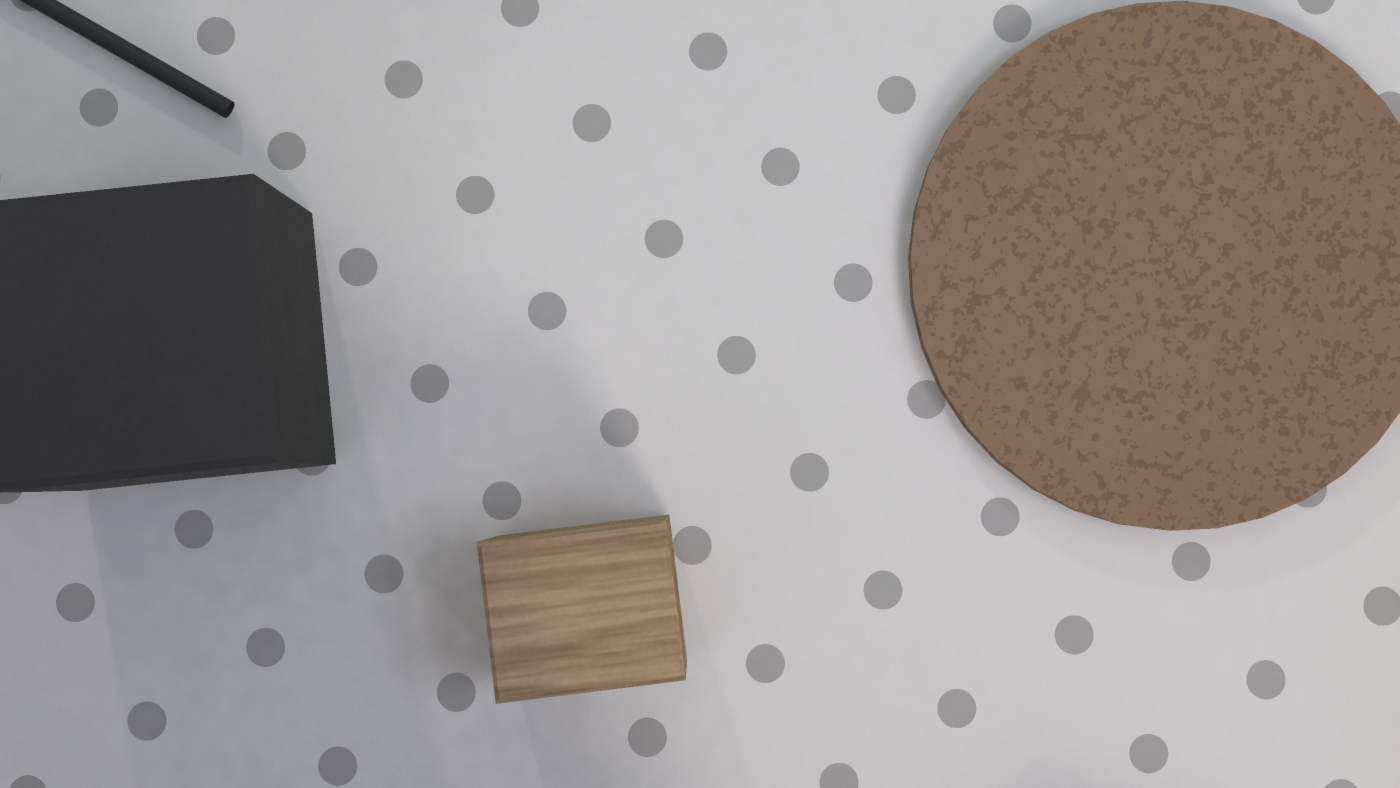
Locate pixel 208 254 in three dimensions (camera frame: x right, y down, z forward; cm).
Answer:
(-7.0, -2.0, 25.8)

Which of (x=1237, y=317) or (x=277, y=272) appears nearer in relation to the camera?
(x=277, y=272)

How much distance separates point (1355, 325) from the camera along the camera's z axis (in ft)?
0.969

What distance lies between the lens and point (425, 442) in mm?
299

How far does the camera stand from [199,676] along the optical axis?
297 millimetres

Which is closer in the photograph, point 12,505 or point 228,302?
point 228,302

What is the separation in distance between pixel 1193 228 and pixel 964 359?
0.142ft

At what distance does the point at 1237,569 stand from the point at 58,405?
0.609 feet

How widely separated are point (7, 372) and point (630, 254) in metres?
0.099

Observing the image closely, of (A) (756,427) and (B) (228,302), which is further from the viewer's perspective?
(A) (756,427)

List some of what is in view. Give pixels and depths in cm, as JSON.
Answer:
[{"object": "coaster", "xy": [1166, 266], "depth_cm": 29.6}]

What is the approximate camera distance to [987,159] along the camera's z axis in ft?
0.973

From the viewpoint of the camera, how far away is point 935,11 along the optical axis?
0.302m

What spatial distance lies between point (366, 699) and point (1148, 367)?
5.45 inches

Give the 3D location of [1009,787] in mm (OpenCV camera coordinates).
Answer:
(50, 64, 296)

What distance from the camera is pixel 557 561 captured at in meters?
0.268

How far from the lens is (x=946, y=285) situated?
0.970ft

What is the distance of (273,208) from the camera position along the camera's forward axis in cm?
27.1
